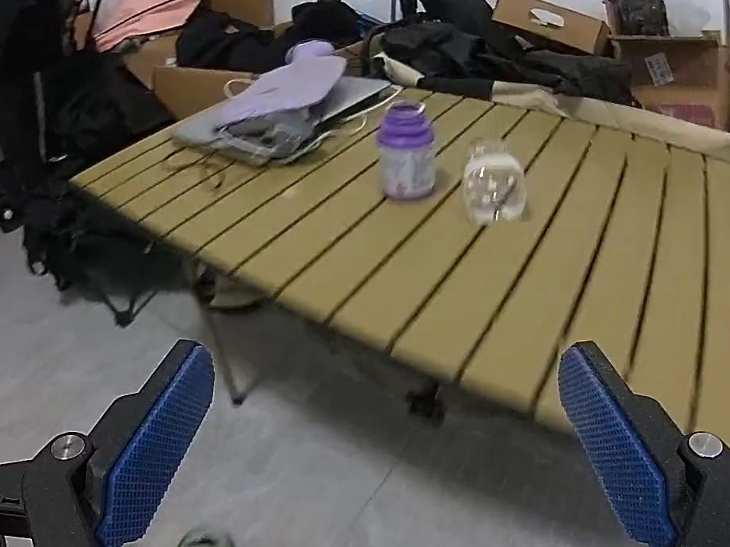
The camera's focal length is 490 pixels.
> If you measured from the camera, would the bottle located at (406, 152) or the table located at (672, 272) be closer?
The table
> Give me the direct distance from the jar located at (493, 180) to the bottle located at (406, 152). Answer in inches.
4 inches
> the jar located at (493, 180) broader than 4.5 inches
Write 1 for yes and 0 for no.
0
